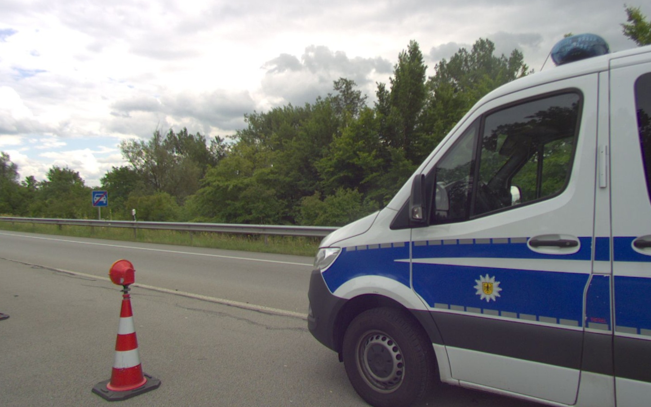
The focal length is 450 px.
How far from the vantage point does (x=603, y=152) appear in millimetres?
2456

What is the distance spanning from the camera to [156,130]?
53.4m

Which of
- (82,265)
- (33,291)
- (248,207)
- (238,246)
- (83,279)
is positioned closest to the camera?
(33,291)

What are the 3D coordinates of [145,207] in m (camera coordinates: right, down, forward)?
(-10.52, 0.22, 25.74)

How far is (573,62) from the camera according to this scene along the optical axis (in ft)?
8.51

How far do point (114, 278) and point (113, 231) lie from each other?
1646 cm

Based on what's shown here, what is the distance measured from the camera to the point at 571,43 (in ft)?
8.68

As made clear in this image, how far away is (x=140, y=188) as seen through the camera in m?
44.9

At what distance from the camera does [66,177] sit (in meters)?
59.9

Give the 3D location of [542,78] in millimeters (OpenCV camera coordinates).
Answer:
(1262, -710, 2654)

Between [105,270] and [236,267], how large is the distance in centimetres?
304

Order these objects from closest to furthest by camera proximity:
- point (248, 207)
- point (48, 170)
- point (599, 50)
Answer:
point (599, 50)
point (248, 207)
point (48, 170)

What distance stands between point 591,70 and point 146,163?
52.1 m

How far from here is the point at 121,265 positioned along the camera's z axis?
1106 cm

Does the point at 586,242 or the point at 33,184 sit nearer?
the point at 586,242

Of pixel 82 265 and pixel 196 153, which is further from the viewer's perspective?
pixel 196 153

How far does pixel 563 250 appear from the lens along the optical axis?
8.23 ft

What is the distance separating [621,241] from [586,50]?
42.8 inches

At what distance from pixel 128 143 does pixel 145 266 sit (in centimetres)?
4506

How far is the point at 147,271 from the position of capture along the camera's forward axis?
1017 centimetres

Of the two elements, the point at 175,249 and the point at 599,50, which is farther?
the point at 175,249

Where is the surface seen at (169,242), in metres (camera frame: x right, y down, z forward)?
(-5.93, 1.44, 16.79)

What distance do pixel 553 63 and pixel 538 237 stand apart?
1017 millimetres
